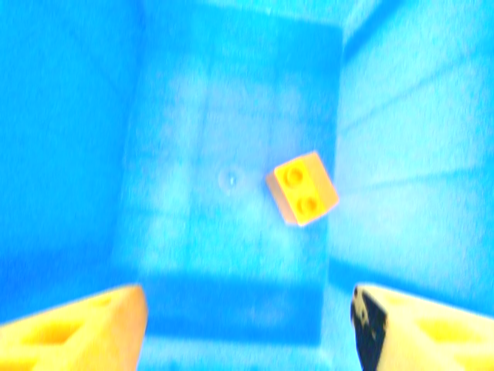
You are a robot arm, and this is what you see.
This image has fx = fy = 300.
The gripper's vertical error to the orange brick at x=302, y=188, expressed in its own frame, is 3 millimetres up.
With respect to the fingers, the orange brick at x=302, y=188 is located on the right.
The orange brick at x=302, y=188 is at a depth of 156 millimetres.
